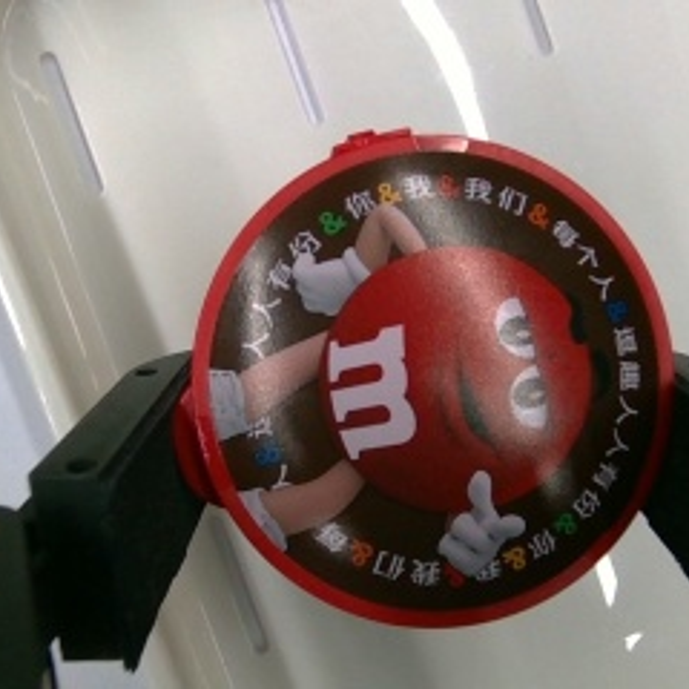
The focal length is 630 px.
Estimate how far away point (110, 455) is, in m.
0.069
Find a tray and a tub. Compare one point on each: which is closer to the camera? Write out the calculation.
Tray: pixel (676, 156), depth ≈ 16.9 cm
Tub: pixel (432, 377), depth ≈ 8.0 cm
Depths: 8.0 < 16.9
Closer to the camera: tub
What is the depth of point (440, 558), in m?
0.080
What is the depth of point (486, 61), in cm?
16.2
